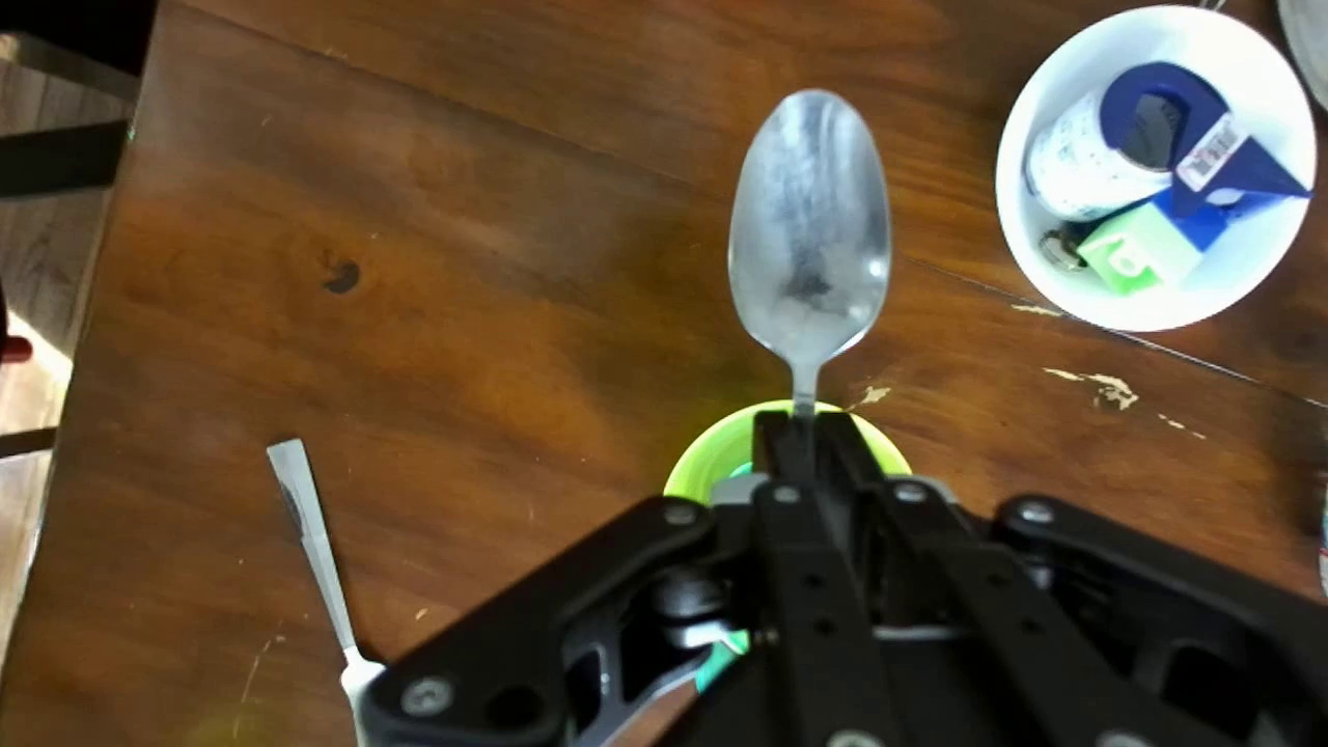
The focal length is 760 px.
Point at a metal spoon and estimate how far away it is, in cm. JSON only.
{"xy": [809, 219], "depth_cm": 17.3}
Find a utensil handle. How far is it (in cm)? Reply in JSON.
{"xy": [316, 551], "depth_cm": 39.1}
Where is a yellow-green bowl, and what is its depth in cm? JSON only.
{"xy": [706, 458], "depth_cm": 34.0}
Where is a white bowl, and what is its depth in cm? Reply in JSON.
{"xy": [1022, 187], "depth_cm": 34.6}
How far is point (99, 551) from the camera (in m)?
0.394
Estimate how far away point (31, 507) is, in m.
1.207
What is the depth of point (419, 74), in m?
0.359
